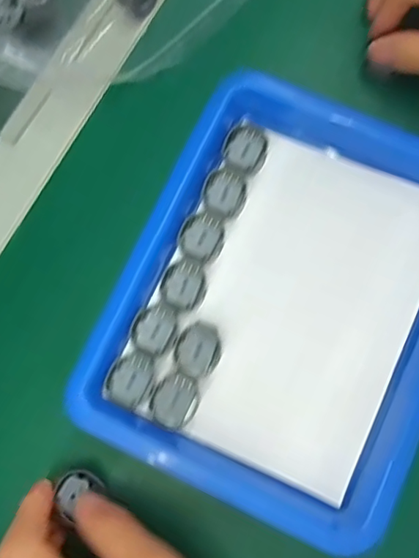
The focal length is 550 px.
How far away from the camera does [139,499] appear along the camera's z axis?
35.0 cm

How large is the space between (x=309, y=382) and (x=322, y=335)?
29mm

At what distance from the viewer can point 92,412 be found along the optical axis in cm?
28.2

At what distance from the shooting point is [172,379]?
0.974 feet

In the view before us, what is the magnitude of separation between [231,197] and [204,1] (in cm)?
13.7

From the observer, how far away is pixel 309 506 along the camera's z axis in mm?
287

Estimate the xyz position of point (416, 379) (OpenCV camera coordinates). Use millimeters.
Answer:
(122, 59, 320)

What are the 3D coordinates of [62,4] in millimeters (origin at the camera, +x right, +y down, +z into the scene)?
(-98, -183, 360)

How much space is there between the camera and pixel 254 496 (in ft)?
0.909

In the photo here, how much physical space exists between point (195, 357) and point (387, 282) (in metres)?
0.123

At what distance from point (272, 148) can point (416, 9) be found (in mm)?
106

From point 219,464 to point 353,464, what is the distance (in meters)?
0.074

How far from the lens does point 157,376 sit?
11.72 inches

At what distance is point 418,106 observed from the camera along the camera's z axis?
0.365 metres

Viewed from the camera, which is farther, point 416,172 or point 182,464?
point 416,172

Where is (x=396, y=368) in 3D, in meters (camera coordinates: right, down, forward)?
(0.111, 0.053, 0.321)

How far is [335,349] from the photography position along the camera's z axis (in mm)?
324

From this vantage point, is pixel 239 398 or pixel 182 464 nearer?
pixel 182 464

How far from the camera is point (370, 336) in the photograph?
323 mm

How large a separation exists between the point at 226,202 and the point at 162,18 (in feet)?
0.433

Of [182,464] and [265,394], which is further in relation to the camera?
[265,394]
